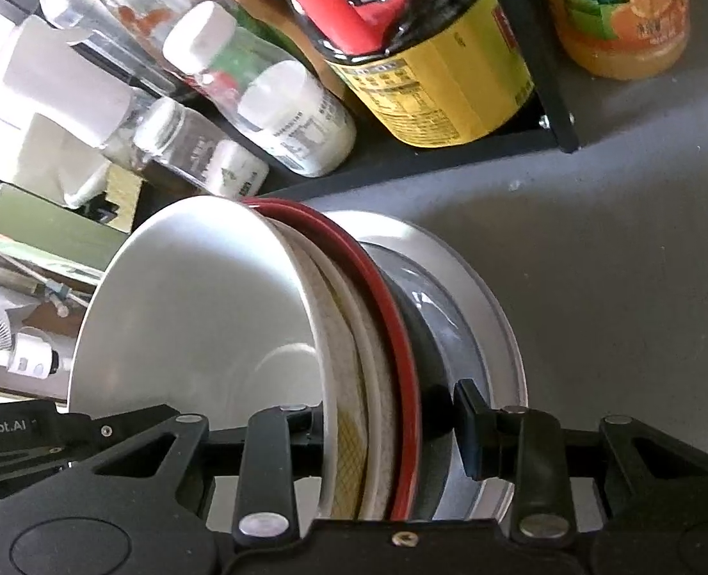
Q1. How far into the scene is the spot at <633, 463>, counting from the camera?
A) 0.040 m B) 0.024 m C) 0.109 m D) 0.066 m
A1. D)

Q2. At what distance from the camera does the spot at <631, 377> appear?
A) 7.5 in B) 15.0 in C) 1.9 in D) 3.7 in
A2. A)

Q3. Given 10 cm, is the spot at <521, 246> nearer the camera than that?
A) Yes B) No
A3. B)

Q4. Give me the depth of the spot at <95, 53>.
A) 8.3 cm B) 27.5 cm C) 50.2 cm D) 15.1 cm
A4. B)

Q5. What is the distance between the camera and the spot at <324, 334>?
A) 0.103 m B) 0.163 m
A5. A)

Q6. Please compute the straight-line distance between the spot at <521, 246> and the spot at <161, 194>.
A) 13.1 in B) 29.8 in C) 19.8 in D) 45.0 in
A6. A)

